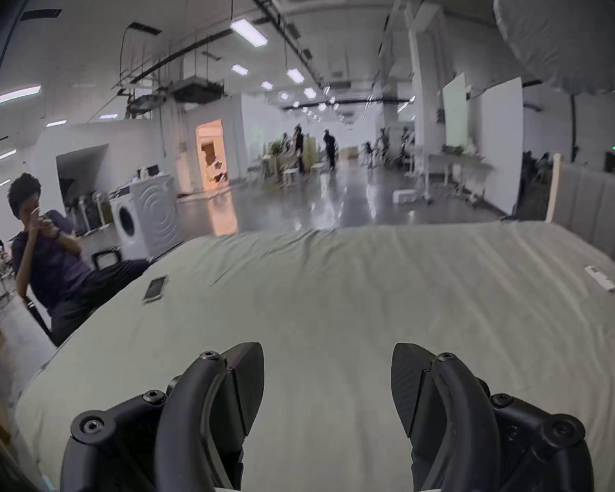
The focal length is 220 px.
<question>Need to know the nearer one: the spot at <418, 129> or the spot at <365, 270>.</question>
<answer>the spot at <365, 270></answer>
<question>Need to know the nearer one: the spot at <235, 162> or the spot at <272, 201>.</question>
<answer>the spot at <272, 201></answer>
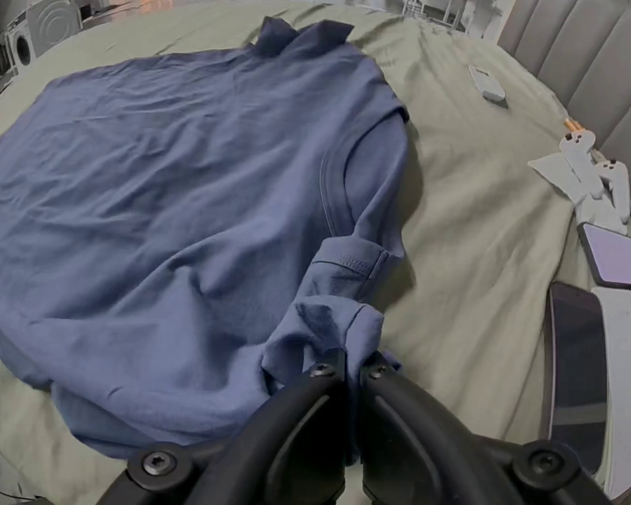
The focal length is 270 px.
<question>Need to know the nearer one: the spot at <344, 147> or the spot at <313, 246>.</question>
<answer>the spot at <313, 246></answer>
<question>Need to know the nearer one: the spot at <524, 359> or the spot at <321, 111>.</question>
<answer>the spot at <524, 359></answer>
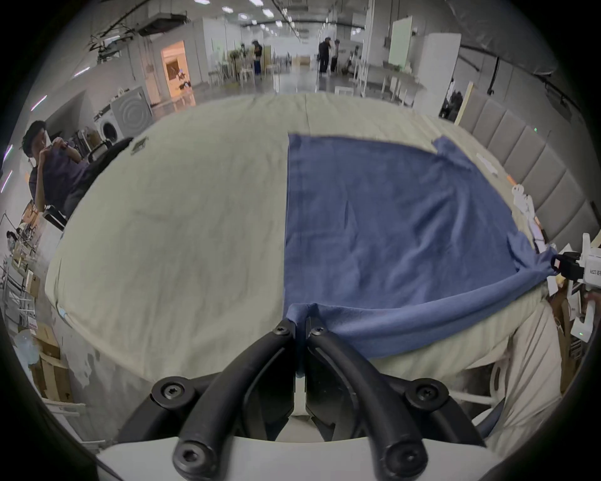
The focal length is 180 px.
<question>Need to know the nearer one: the spot at <336, 137> or the spot at <185, 276>.</question>
<answer>the spot at <185, 276></answer>
<question>Need to know the nearer one: the spot at <386, 130> or the spot at <435, 343>.</question>
<answer>the spot at <435, 343></answer>
